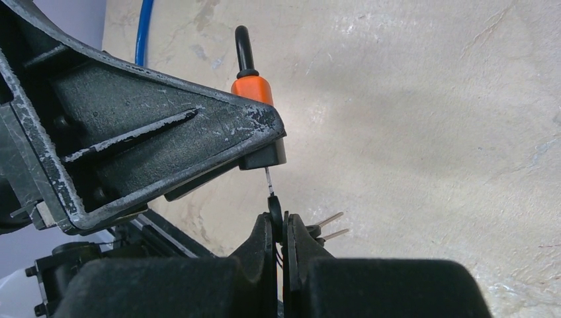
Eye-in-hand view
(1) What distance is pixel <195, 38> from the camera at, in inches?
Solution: 15.5 inches
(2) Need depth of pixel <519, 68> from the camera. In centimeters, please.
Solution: 20.5 centimeters
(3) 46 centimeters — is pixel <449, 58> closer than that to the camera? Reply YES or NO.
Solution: YES
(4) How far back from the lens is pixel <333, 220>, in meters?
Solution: 0.292 meters
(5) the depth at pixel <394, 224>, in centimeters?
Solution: 25.9 centimeters
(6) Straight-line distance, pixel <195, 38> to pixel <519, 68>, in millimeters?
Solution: 364 millimeters
